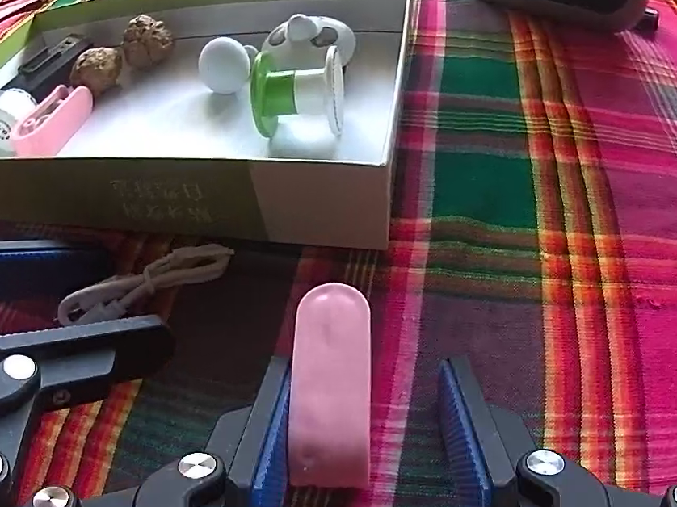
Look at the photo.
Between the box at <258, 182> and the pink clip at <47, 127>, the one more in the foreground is the box.
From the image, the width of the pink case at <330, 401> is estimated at 17 millimetres.
